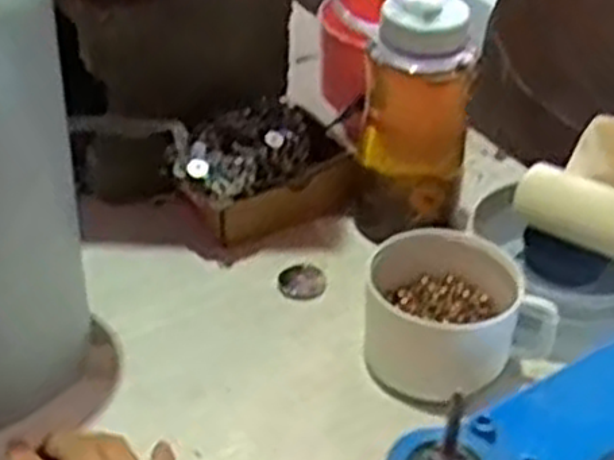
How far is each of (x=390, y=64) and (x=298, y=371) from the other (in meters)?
0.244

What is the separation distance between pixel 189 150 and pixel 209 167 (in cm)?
2.8

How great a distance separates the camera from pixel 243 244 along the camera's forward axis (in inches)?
32.73

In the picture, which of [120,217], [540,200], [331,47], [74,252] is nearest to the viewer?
[74,252]

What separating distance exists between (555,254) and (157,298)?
12.45 inches

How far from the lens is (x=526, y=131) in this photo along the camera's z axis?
1.270 metres

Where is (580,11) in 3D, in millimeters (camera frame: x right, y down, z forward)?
(464, -370, 1637)

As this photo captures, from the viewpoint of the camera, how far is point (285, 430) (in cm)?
67.9

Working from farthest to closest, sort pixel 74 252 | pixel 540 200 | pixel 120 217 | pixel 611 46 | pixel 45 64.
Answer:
1. pixel 611 46
2. pixel 120 217
3. pixel 540 200
4. pixel 74 252
5. pixel 45 64

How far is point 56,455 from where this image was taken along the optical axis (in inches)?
23.95

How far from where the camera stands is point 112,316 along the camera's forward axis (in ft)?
2.467

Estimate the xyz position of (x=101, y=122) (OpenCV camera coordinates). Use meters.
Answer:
(-0.170, -0.090, 0.835)

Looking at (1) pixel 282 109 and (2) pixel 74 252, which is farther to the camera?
(1) pixel 282 109

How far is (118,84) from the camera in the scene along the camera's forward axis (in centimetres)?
81.7

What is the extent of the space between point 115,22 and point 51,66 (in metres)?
0.190

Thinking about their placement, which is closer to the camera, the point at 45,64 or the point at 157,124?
the point at 45,64

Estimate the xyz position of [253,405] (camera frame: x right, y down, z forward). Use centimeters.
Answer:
(-3.7, 12.1, 69.7)

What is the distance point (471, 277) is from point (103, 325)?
275 millimetres

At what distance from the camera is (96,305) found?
2.476 feet

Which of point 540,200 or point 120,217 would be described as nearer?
point 540,200

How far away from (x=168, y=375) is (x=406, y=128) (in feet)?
0.948

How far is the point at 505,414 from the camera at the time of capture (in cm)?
44.1

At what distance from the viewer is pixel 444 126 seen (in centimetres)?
81.7
